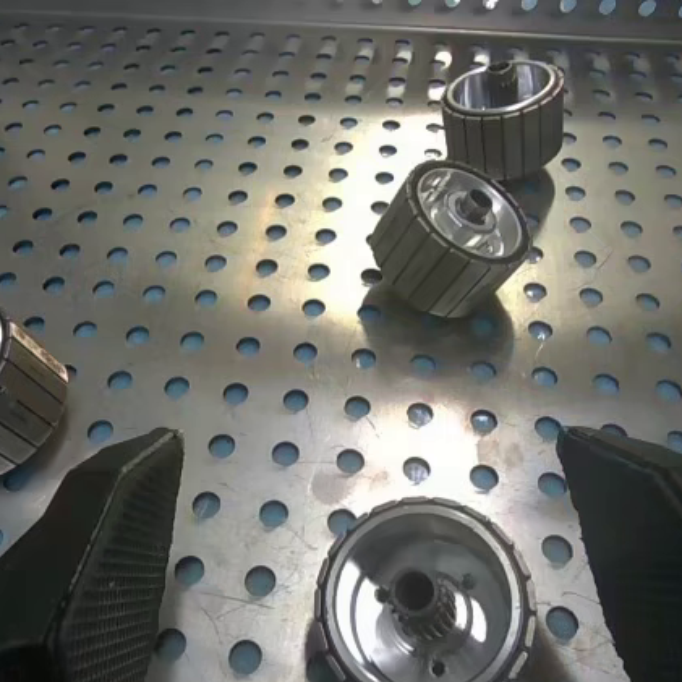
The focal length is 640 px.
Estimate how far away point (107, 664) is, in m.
0.070
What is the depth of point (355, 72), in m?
0.248
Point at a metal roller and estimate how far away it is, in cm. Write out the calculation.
Location: (504, 106)
Endpoints: (443, 119), (562, 119)
Span in the image = 562 - 443 = 119 px
Real span ≈ 3.6 cm
Depth = focal length × real span / span in the image = 640 × 3.6 / 119 = 19.4 cm
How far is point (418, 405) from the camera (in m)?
0.157
